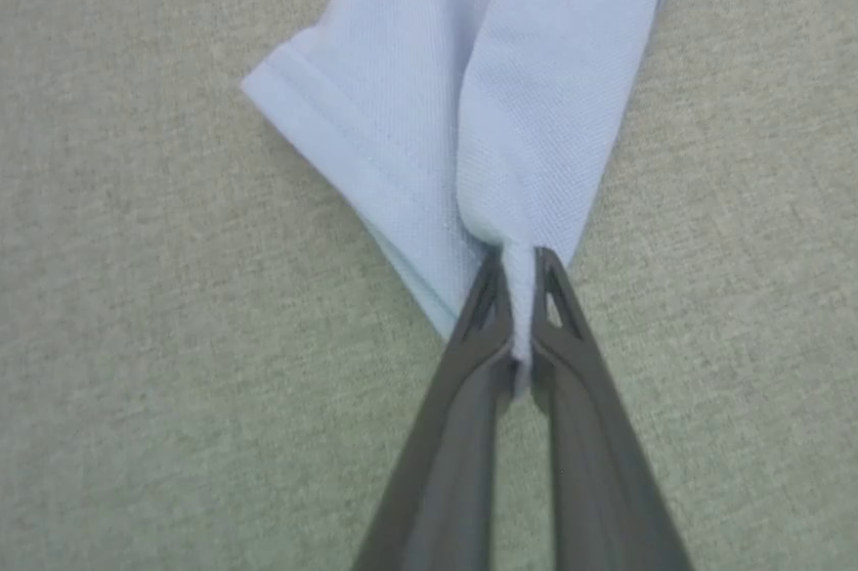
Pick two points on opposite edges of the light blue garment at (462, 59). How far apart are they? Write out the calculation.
Physical size ≈ 8.8 cm
Opposite edges: (329, 6), (619, 122)
Apparent size = √((619 − 329)² + (122 − 6)²) = 312 px
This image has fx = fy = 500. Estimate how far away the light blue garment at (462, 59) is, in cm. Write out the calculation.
Distance from the camera = focal length × physical size / apparent size = 500 × 8.8 / 312 = 14.1 cm
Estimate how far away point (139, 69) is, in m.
0.16
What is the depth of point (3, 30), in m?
0.17
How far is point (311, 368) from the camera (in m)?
0.13
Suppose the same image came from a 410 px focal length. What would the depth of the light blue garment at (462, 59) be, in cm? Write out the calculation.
Distance from the camera = focal length × physical size / apparent size = 410 × 8.8 / 312 = 11.6 cm
